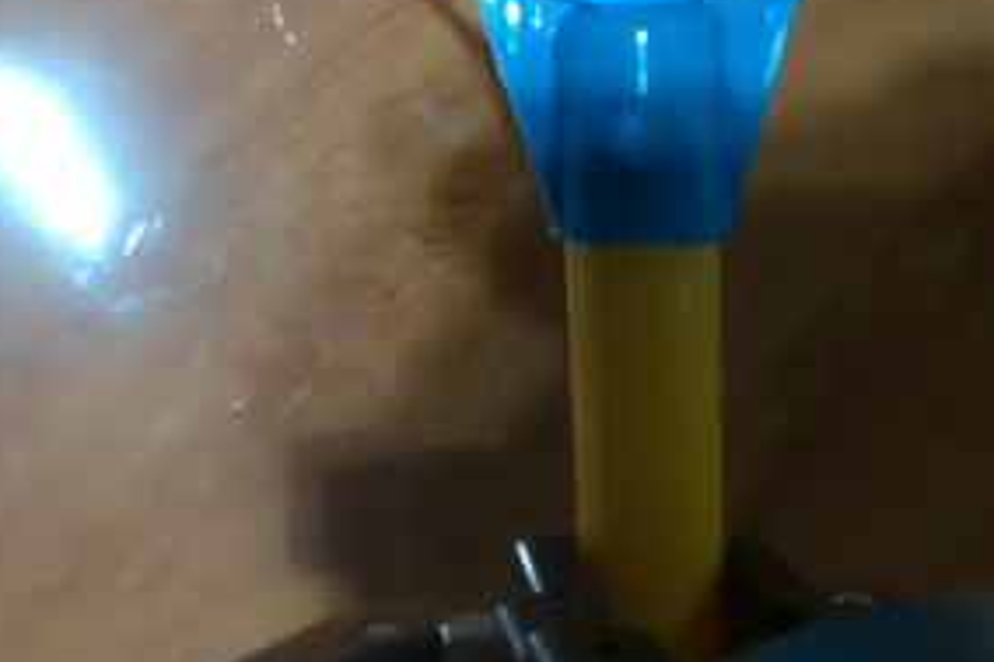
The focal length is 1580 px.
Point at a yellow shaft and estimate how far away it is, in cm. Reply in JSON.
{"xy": [642, 288], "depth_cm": 15.7}
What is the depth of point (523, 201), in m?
0.34
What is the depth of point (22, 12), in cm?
33.0
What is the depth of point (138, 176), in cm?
33.4
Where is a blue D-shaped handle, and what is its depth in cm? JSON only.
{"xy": [635, 61], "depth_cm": 15.2}
